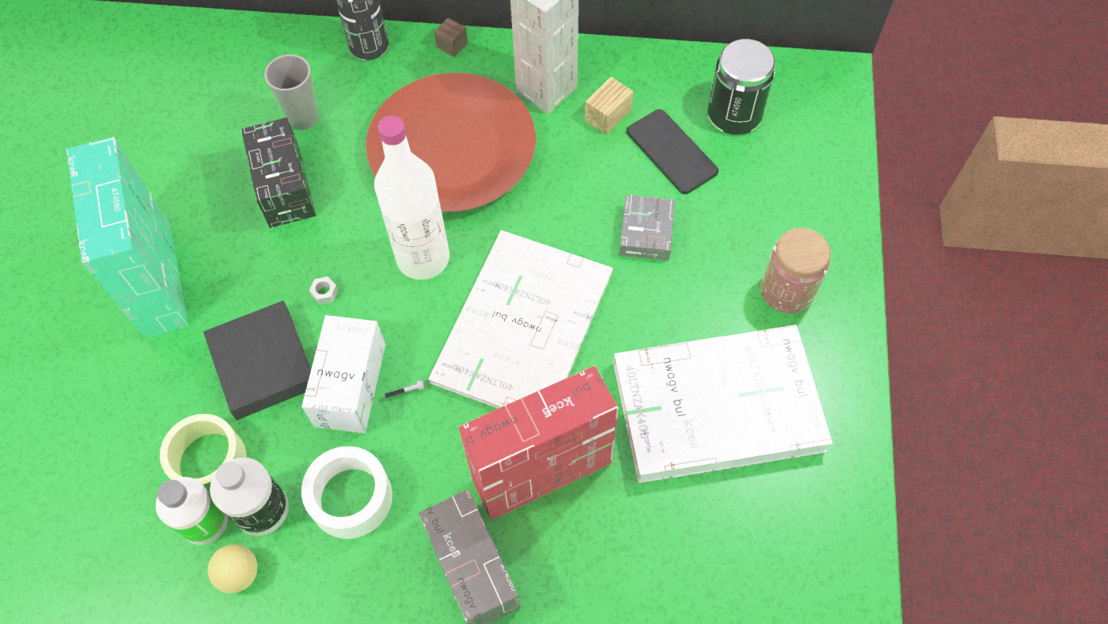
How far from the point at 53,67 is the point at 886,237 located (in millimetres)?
1798

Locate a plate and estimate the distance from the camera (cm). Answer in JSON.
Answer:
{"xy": [461, 135], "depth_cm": 155.0}

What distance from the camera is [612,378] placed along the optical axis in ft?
4.508

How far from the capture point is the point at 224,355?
1359 mm

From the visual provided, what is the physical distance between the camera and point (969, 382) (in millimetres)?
2291

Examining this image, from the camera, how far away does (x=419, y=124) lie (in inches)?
61.41

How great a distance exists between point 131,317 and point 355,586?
1.516ft

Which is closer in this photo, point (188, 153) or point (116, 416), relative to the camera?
point (116, 416)

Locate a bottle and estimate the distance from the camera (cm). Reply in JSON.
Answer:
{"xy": [190, 511], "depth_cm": 119.9}

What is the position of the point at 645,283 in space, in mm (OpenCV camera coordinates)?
(127, -39, 1438)

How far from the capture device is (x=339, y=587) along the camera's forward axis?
125.3 cm

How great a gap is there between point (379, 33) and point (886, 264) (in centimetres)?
138.5

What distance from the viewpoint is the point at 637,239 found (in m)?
1.437

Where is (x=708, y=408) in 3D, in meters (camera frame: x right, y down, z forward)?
(0.198, 0.123, 1.318)

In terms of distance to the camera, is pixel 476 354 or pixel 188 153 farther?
pixel 188 153

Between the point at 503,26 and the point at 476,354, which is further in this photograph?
the point at 503,26

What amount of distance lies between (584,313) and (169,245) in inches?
23.16

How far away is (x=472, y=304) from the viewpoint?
55.57 inches

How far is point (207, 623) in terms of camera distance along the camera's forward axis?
4.054 feet
